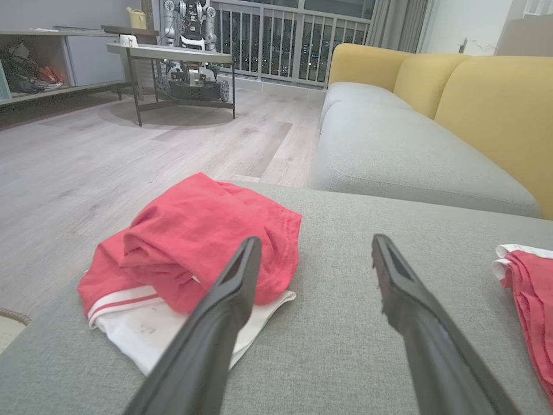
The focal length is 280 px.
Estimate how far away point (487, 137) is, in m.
0.971
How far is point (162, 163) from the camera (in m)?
1.315
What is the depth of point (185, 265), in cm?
20.6
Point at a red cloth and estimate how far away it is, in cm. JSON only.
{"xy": [180, 241], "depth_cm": 21.5}
